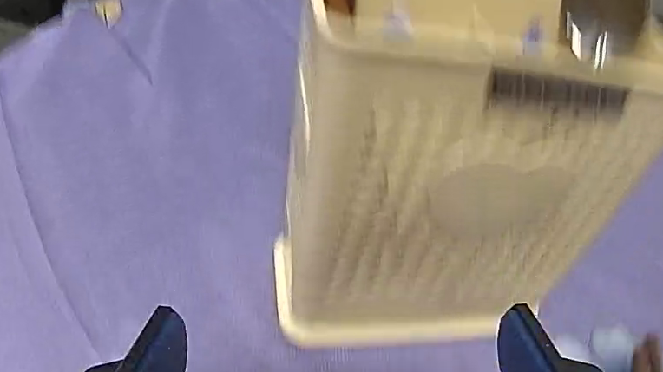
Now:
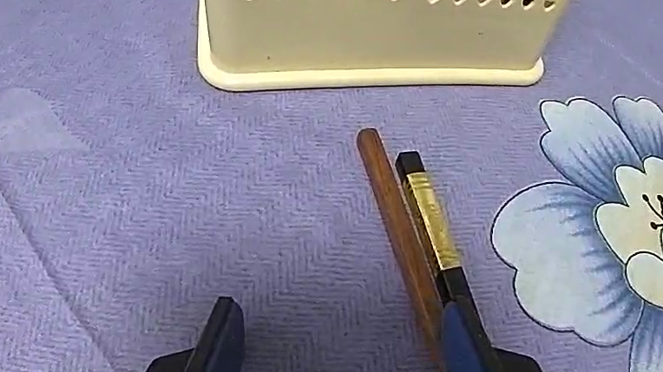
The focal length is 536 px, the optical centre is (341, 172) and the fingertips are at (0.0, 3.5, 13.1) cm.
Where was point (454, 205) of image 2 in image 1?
out of view
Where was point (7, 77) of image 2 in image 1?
[117, 310]
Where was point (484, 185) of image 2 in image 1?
out of view
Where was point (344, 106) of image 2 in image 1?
[388, 361]
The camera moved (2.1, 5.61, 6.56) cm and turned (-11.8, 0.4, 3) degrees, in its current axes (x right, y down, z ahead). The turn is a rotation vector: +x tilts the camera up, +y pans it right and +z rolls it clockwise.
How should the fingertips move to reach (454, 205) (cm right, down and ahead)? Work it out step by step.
Same point in image 1: out of view, so can't triangulate
Depth ≈ 15.9 cm
Right of the camera = (x - centre x) × depth / focal length = (454 - 341) × 15.9 / 536 = 3.4 cm
Down from the camera = (y - centre y) × depth / focal length = (205 - 172) × 15.9 / 536 = 1.0 cm
Offset = (right, down, depth) - fingertips = (3.4, 1.0, 15.9) - (0.0, 3.5, 13.1) = (3.4, -2.5, 2.8) cm
Would closing now pinch that exact spot? no
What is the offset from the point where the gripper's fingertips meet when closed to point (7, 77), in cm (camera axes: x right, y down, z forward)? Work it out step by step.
Same point in image 1: (117, 310)
Lens distortion: too large to triangulate
Depth ≈ 16.5 cm
Right of the camera ≈ -12.2 cm
Down from the camera ≈ -3.4 cm
Offset = (right, down, depth) - fingertips = (-12.2, -3.4, 16.5) - (0.0, 3.5, 13.1) = (-12.2, -6.9, 3.4) cm
Would closing now pinch that exact spot? no
